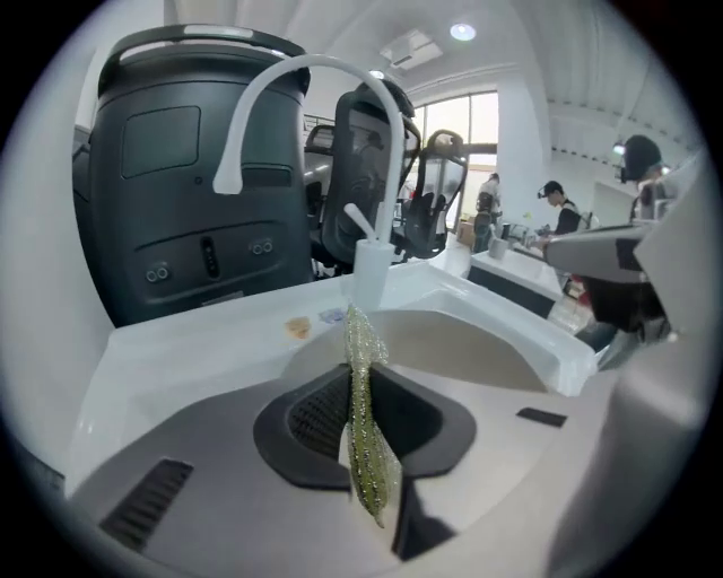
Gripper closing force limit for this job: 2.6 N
Depth-wise, the point seen at column 364, row 435 or the sink seen at column 452, row 344: which comes first? point seen at column 364, row 435
Quick one: the point at column 353, row 386 nearer the lens than the point at column 219, row 338? Return a boolean. true
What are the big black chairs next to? The big black chairs are next to the white basin, just behind its faucet.
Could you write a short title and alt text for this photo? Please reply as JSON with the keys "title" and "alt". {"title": "Wrist view over a white sink", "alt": "Fisheye view of a white basin with a curved white faucet, a glittery green and silver object in front of it, and black chairs and people in the background."}
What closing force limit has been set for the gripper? 2.6 N
For the point at column 337, row 385 and the point at column 515, row 290, which is farther from the camera? point at column 515, row 290
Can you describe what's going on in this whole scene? A fisheye camera looks over a white basin with a tall curved white faucet, with a glittery green and silver object in the middle of the view. Behind the basin are large black chairs in a bright white room. On the right, a few people in dark caps are near another white basin or counter.
